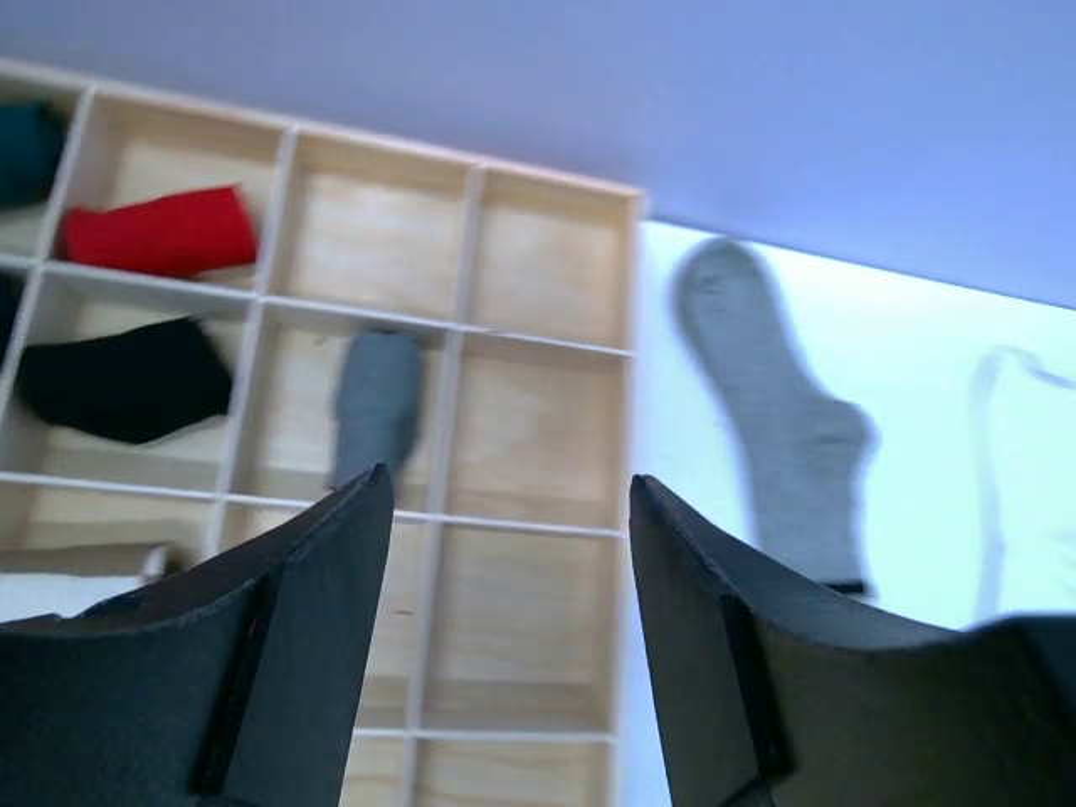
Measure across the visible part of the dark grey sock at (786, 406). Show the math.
Real span ≈ 25.6 cm
Opposite edges: (726, 240), (852, 586)
Span in the image = √((852 − 726)² + (586 − 240)²) = 368 px
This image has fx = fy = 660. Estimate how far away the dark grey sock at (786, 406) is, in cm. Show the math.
Depth = focal length × real span / span in the image = 660 × 25.6 / 368 = 45.9 cm
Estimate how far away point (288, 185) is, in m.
0.39
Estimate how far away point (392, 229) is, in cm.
43.0
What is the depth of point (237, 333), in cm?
38.9
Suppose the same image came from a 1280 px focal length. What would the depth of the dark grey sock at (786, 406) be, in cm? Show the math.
Depth = focal length × real span / span in the image = 1280 × 25.6 / 368 = 89.0 cm
